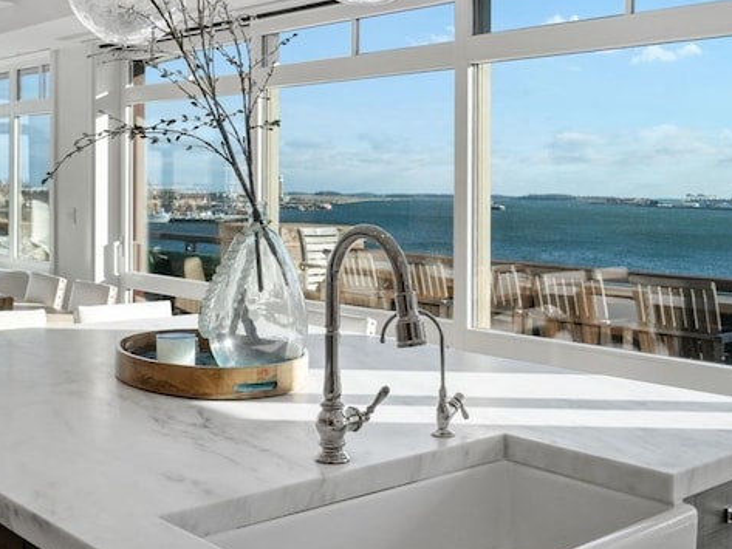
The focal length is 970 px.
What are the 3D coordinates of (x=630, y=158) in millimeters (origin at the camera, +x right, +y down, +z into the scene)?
(1087, -477, 3943)

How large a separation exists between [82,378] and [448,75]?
298 centimetres

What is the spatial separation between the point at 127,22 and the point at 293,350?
1.10 meters

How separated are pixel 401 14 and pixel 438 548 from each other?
3.78 meters

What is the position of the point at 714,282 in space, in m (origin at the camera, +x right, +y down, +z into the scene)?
(1.33, 0.03, 3.67)

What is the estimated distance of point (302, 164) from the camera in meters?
5.73

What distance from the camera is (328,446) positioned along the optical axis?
5.16ft

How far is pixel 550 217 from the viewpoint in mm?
4292

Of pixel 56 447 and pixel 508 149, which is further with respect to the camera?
pixel 508 149

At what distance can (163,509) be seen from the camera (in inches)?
52.5

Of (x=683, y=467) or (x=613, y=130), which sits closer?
(x=683, y=467)

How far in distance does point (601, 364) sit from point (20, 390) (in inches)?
103

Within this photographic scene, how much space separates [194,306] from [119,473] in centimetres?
539

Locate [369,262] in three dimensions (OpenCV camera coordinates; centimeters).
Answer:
(2, -7, 532)

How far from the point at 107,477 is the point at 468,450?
60cm

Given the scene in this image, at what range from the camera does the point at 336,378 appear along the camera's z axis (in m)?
1.57

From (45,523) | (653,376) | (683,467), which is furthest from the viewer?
(653,376)

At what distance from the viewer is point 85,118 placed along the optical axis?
740 centimetres

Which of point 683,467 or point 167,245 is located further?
point 167,245

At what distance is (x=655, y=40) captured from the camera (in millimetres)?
3778

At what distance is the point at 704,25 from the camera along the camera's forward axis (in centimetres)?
360

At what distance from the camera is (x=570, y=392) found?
2.12 metres

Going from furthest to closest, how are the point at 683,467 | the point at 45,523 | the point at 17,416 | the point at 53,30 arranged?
the point at 53,30
the point at 17,416
the point at 683,467
the point at 45,523
